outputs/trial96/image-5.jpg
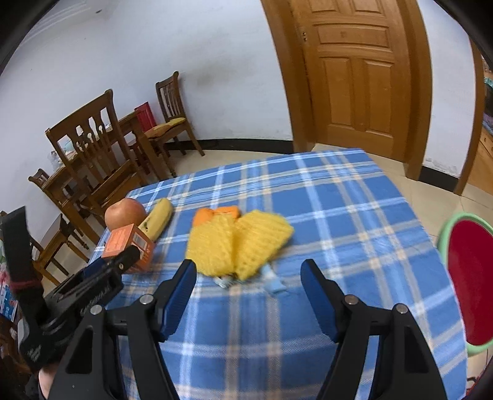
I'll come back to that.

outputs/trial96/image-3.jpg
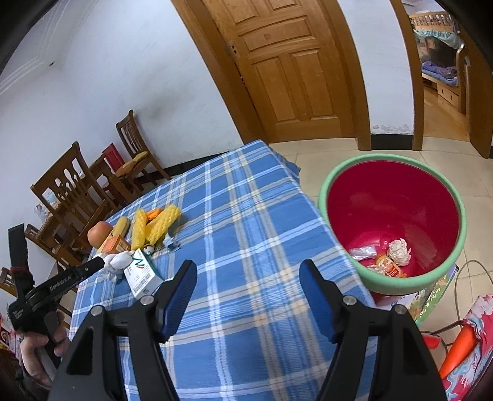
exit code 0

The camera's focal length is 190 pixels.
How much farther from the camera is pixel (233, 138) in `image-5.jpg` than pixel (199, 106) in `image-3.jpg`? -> 262 millimeters
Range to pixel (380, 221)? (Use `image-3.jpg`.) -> 362 millimeters
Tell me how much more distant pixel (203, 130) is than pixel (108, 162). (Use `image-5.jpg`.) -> 952 millimeters
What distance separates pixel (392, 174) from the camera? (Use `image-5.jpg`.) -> 995 millimeters
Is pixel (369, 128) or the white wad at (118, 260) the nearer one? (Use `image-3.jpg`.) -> the white wad at (118, 260)
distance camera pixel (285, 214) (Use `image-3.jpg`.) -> 241 millimeters
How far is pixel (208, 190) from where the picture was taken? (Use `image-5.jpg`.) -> 326 millimeters
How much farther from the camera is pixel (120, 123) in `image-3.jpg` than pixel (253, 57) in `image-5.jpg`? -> 639 millimeters
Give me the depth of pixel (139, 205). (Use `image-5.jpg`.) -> 284 millimeters
